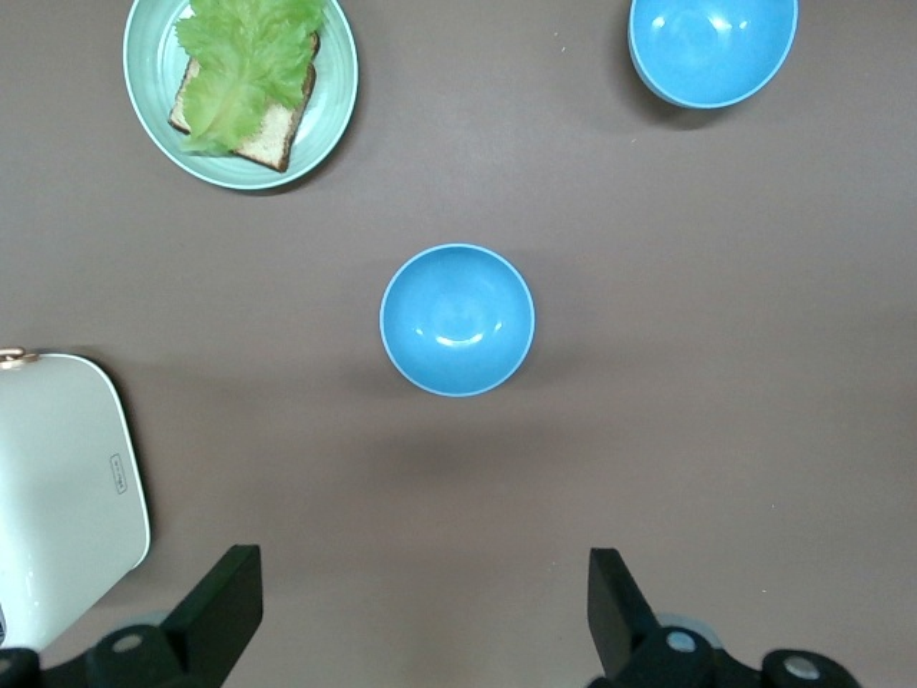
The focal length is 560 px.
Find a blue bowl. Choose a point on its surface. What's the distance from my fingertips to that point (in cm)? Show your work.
Where the fingertips would meet: pixel (428, 560), depth ≈ 16.4 cm
Blue bowl: pixel (456, 314), depth ≈ 52.2 cm
Forward = object depth − fingertip depth = 52.2 − 16.4 = 35.8 cm
Right of the fingertips ≈ 0.4 cm
Down from the fingertips ≈ -9.6 cm
Total distance = √(forward² + right² + down²) = √(35.8² + 0.4² + (-9.6)²) = 37.1 cm
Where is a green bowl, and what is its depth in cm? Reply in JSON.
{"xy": [154, 56], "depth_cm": 48.4}
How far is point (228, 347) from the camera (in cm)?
54.1
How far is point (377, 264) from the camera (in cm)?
52.8
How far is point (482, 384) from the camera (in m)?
0.499
